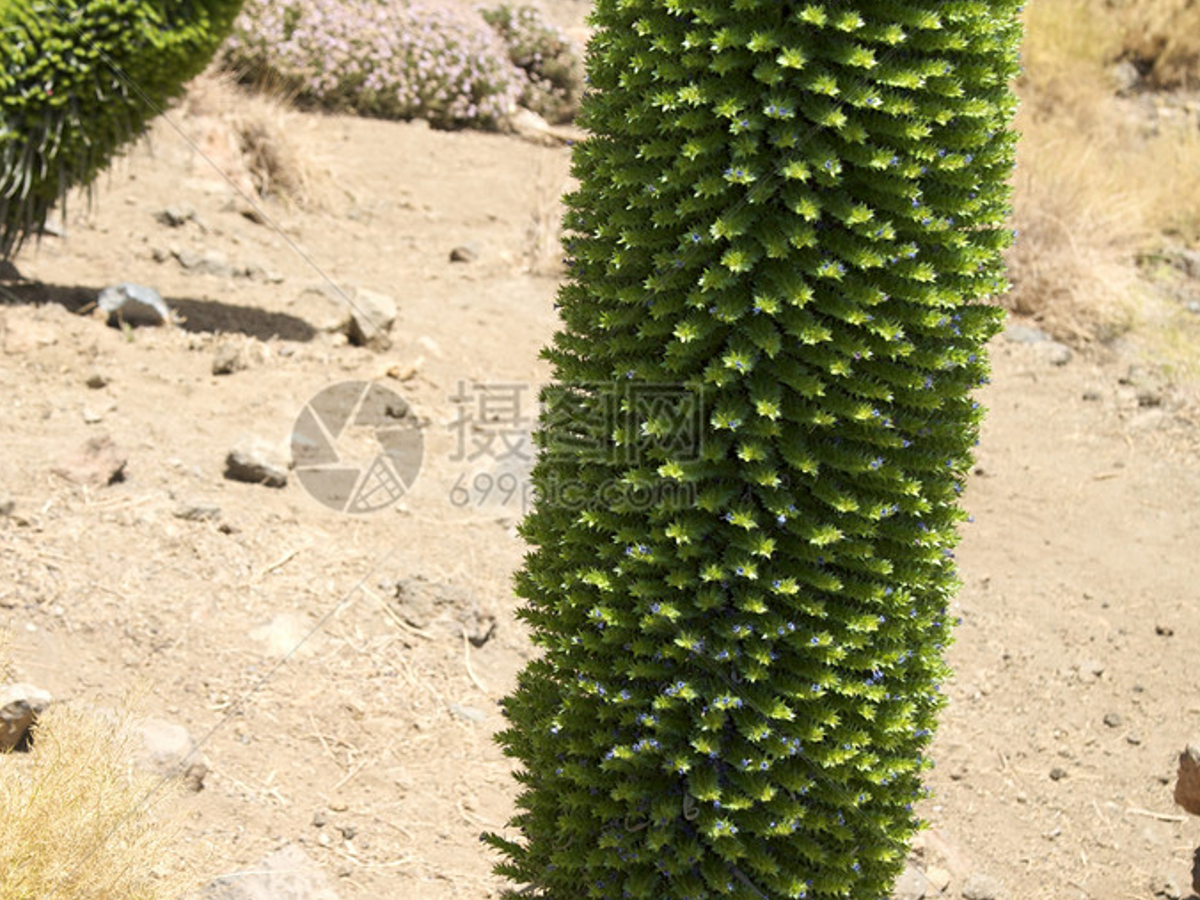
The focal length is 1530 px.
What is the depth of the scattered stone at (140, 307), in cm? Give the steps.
Endpoints: (96, 308), (170, 309)
Physical span ≈ 26.2 cm
Span in pixels = √((170 - 96)² + (309 - 308)²) = 74 px
Distance from the camera = focal length · physical span / span in pixels = 1530 · 26.2 / 74 = 541.7 cm
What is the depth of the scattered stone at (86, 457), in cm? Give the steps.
Endpoints: (54, 466), (125, 466)
Physical span ≈ 20.8 cm
Span in pixels = 125 - 54 = 71 px
Distance from the camera = focal length · physical span / span in pixels = 1530 · 20.8 / 71 = 448.2 cm
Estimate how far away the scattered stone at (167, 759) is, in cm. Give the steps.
Endpoints: (135, 735), (209, 767)
Physical span ≈ 18.8 cm
Span in pixels = √((209 - 135)² + (767 - 735)²) = 81 px
Distance from the camera = focal length · physical span / span in pixels = 1530 · 18.8 / 81 = 355.1 cm
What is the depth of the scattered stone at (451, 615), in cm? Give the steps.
Endpoints: (393, 593), (497, 623)
Physical span ≈ 31.2 cm
Span in pixels = √((497 - 393)² + (623 - 593)²) = 108 px
Distance from the camera = focal length · physical span / span in pixels = 1530 · 31.2 / 108 = 442.0 cm
